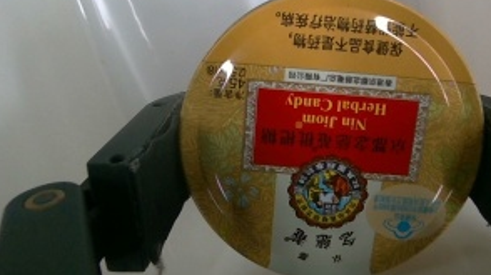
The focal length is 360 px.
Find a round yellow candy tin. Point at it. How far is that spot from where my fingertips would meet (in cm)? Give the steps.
Where the fingertips would meet: pixel (323, 115), depth ≈ 11.2 cm
Round yellow candy tin: pixel (331, 132), depth ≈ 8.0 cm
Ahead = object depth - fingertip depth = 8.0 - 11.2 = -3.2 cm
Right of the fingertips ≈ -0.1 cm
Down from the fingertips ≈ 0.2 cm
Distance = √(ahead² + right² + down²) = √((-3.2)² + (-0.1)² + 0.2²) = 3.2 cm
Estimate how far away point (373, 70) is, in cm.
7.8
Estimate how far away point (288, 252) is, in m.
0.086
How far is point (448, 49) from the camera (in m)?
0.078
